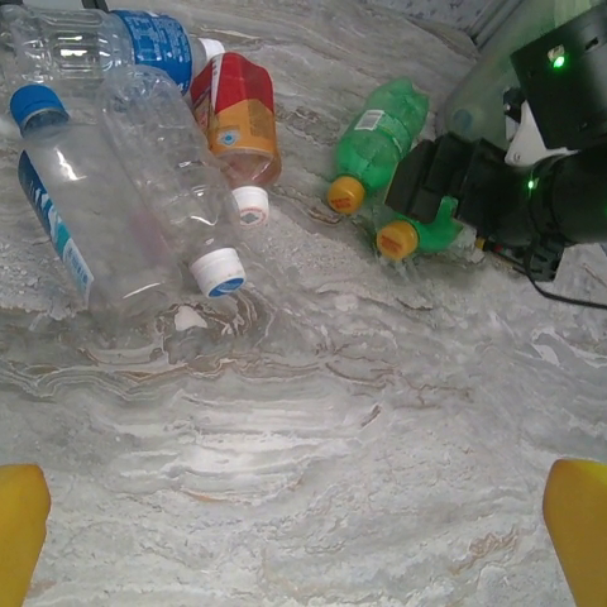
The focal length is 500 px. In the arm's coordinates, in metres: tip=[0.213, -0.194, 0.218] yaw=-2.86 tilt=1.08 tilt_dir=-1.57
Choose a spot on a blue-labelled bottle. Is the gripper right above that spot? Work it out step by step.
Blue-labelled bottle: pixel (108, 239)
Where the gripper would land: (108, 565)
Error right in the picture ≈ -0.038 m
Error up in the picture ≈ 0.154 m
Picture right, in the arm's axes = (cos(yaw), sin(yaw)) = (cos(-2.86), sin(-2.86)) = (-0.961, -0.278)
Picture up, in the arm's axes = (-sin(yaw), cos(yaw)) = (0.278, -0.961)
Move = error right × picture right + error up × picture up = -0.038 × (-0.961, -0.278) + 0.154 × (0.278, -0.961) = (0.079, -0.137) m
Target = tip + move = (0.213, -0.194) + (0.079, -0.137) = (0.292, -0.331) m
Distance to move = √(0.079² + (-0.137)²) = 0.158 m
Lined up (within 0.02 m)? 0.158 ≥ 0.02, so no
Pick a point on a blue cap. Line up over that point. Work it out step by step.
Blue cap: pixel (34, 98)
Where the gripper would land: (108, 565)
Error right in the picture ≈ -0.100 m
Error up in the picture ≈ 0.249 m
Picture right, in the arm's axes = (cos(yaw), sin(yaw)) = (cos(-2.86), sin(-2.86)) = (-0.961, -0.278)
Picture up, in the arm's axes = (-sin(yaw), cos(yaw)) = (0.278, -0.961)
Move = error right × picture right + error up × picture up = -0.100 × (-0.961, -0.278) + 0.249 × (0.278, -0.961) = (0.165, -0.211) m
Target = tip + move = (0.213, -0.194) + (0.165, -0.211) = (0.378, -0.405) m
Distance to move = √(0.165² + (-0.211)²) = 0.268 m
Lined up already (within 0.02 m)? 0.268 ≥ 0.02, so no
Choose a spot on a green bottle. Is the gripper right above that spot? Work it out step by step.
Green bottle: pixel (377, 139)
Where the gripper would land: (108, 565)
Error right in the picture ≈ 0.152 m
Error up in the picture ≈ 0.327 m
Picture right, in the arm's axes = (cos(yaw), sin(yaw)) = (cos(-2.86), sin(-2.86)) = (-0.961, -0.278)
Picture up, in the arm's axes = (-sin(yaw), cos(yaw)) = (0.278, -0.961)
Move = error right × picture right + error up × picture up = 0.152 × (-0.961, -0.278) + 0.327 × (0.278, -0.961) = (-0.055, -0.357) m
Target = tip + move = (0.213, -0.194) + (-0.055, -0.357) = (0.158, -0.551) m
Distance to move = √((-0.055)² + (-0.357)²) = 0.361 m
Lined up (within 0.02 m)? 0.361 ≥ 0.02, so no
